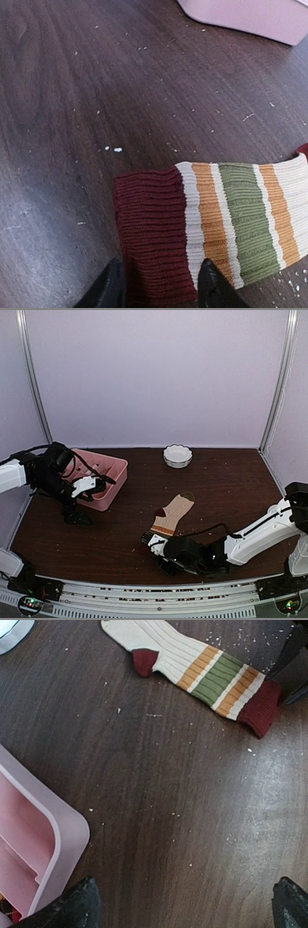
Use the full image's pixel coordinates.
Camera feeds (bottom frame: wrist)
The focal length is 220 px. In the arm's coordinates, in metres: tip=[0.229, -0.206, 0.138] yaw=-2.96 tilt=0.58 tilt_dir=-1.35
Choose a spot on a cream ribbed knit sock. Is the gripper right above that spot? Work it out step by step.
Cream ribbed knit sock: at (191, 665)
Where the gripper would land: (189, 849)
Offset right in the picture ≈ 0.003 m
Offset up in the picture ≈ 0.221 m
Picture right, in the arm's axes = (cos(yaw), sin(yaw)) = (cos(-2.96), sin(-2.96)) = (-0.984, -0.181)
Picture up, in the arm's axes = (-sin(yaw), cos(yaw)) = (0.181, -0.984)
Move = offset right · picture right + offset up · picture up = 0.003 · (-0.984, -0.181) + 0.221 · (0.181, -0.984) = (0.037, -0.218) m
New position = tip + move = (0.229, -0.206) + (0.037, -0.218) = (0.266, -0.424) m
Length of the move = √(0.037² + (-0.218)²) = 0.221 m
Lined up (within 0.02 m)? 0.221 ≥ 0.02, so no
